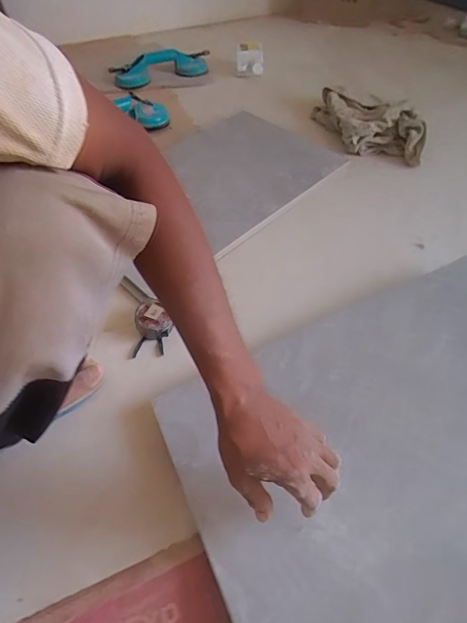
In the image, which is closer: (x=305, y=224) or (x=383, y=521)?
(x=383, y=521)

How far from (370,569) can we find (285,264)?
0.556 metres

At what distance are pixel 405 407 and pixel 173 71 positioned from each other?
1361 mm

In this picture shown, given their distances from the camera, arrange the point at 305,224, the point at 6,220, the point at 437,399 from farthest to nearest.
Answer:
the point at 305,224 > the point at 437,399 > the point at 6,220

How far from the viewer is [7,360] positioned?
0.848 feet

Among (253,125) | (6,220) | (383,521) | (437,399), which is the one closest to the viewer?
(6,220)

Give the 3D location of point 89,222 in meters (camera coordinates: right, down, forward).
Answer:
(-0.093, -0.058, 0.248)

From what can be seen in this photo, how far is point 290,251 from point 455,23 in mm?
1357

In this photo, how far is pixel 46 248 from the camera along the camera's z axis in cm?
23.4

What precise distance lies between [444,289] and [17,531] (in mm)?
719

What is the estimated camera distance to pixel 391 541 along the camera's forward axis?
16.73 inches

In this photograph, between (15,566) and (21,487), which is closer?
(15,566)

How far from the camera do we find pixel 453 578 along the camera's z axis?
1.309 feet

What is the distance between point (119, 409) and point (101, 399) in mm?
37

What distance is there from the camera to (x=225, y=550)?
425mm

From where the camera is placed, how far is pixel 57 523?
19.91 inches

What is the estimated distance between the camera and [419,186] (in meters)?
0.877

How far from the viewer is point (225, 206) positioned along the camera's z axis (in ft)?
2.853

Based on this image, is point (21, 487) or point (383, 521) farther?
point (21, 487)

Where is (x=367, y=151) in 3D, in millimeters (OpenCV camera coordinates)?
(341, -406, 977)

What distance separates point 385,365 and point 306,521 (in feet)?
0.786

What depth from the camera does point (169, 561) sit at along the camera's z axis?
45.0cm

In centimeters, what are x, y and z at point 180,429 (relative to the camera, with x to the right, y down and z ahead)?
(-7.1, 15.9, 51.7)
